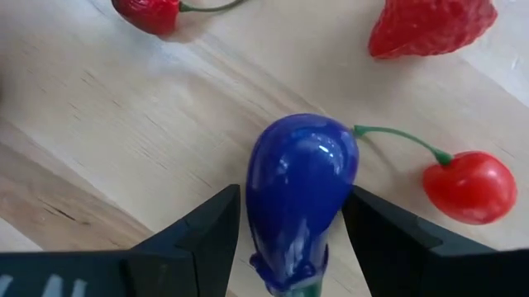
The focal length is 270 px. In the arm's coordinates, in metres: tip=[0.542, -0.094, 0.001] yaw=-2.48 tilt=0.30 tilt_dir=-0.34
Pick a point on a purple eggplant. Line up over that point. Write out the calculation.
Purple eggplant: pixel (301, 194)
Spot straight below the gripper: (294, 195)
Gap right in the image ≈ 0.004 m
Gap up in the image ≈ 0.006 m
Image right, in the arm's axes = (cos(yaw), sin(yaw)) = (cos(-2.48), sin(-2.48)) = (-0.789, -0.614)
Image up, in the arm's axes = (-sin(yaw), cos(yaw)) = (0.614, -0.789)
Move = gap right × image right + gap up × image up = 0.004 × (-0.789, -0.614) + 0.006 × (0.614, -0.789) = (0.001, -0.007) m
New position = tip + move = (0.542, -0.094) + (0.001, -0.007) = (0.543, -0.101) m
Distance to move = √(0.001² + (-0.007)²) = 0.007 m
Lined up before the move (within 0.02 m)? 0.007 < 0.02, so yes
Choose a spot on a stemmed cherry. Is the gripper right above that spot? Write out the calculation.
Stemmed cherry: pixel (467, 186)
Spot straight below the gripper: (294, 195)
Gap right in the image ≈ 0.056 m
Gap up in the image ≈ 0.011 m
Image right, in the arm's axes = (cos(yaw), sin(yaw)) = (cos(-2.48), sin(-2.48)) = (-0.789, -0.614)
Image up, in the arm's axes = (-sin(yaw), cos(yaw)) = (0.614, -0.789)
Move = gap right × image right + gap up × image up = 0.056 × (-0.789, -0.614) + 0.011 × (0.614, -0.789) = (-0.037, -0.043) m
New position = tip + move = (0.542, -0.094) + (-0.037, -0.043) = (0.505, -0.137) m
Distance to move = √((-0.037)² + (-0.043)²) = 0.057 m
Lined up (within 0.02 m)? 0.057 ≥ 0.02, so no
